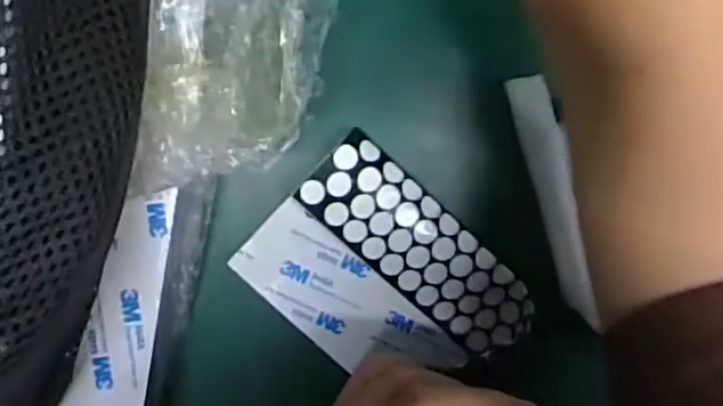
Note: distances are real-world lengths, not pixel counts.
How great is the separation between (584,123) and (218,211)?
0.162m

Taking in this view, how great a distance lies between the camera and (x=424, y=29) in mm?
283

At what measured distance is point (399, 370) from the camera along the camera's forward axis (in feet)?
0.777

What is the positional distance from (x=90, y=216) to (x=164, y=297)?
0.072m

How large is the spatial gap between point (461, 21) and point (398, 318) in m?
0.131

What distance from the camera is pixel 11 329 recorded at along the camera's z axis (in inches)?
7.20

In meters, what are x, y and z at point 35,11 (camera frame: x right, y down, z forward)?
(-0.087, -0.051, 0.176)

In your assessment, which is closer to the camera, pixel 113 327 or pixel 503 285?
pixel 113 327

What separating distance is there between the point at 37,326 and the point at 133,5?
0.099m

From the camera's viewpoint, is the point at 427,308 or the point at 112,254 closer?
the point at 112,254

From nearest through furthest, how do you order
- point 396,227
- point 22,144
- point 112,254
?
point 22,144 → point 112,254 → point 396,227

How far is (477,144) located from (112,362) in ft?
0.567

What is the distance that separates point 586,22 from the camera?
178 millimetres

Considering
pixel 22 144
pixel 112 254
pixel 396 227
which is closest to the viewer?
pixel 22 144

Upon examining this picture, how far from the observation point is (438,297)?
0.930ft

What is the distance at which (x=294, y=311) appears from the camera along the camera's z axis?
28.9cm

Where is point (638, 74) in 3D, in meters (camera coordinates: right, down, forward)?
(0.072, -0.033, 0.172)

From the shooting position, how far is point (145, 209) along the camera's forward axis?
243 mm

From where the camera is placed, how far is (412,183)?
27.5 cm

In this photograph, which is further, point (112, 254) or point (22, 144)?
point (112, 254)

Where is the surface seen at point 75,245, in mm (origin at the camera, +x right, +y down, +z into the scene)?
(-81, 12, 188)

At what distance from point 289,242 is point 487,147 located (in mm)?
95

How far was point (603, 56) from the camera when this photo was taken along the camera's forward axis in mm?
176
